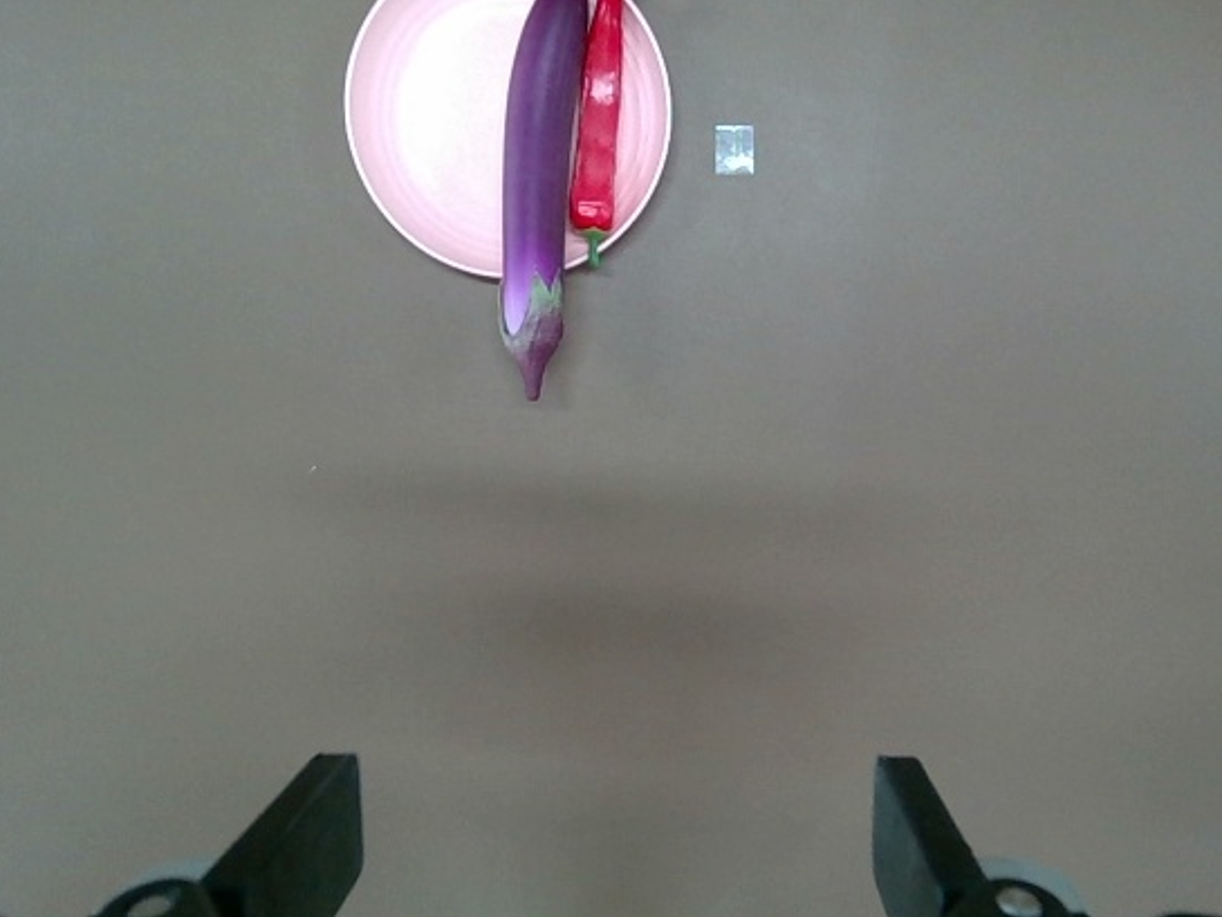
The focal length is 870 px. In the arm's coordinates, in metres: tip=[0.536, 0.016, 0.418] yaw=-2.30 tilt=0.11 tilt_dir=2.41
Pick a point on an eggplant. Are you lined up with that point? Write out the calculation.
Eggplant: at (545, 77)
Going straight down, the gripper lands at: (659, 418)
Offset right in the image ≈ -0.059 m
Offset up in the image ≈ 0.205 m
Image right, in the arm's axes = (cos(yaw), sin(yaw)) = (cos(-2.30), sin(-2.30)) = (-0.666, -0.746)
Image up, in the arm's axes = (-sin(yaw), cos(yaw)) = (0.746, -0.666)
Move = offset right · image right + offset up · image up = -0.059 · (-0.666, -0.746) + 0.205 · (0.746, -0.666) = (0.192, -0.093) m
Target = tip + move = (0.536, 0.016) + (0.192, -0.093) = (0.728, -0.077) m
Distance to move = √(0.192² + (-0.093)²) = 0.213 m
Lined up (within 0.02 m)? 0.213 ≥ 0.02, so no
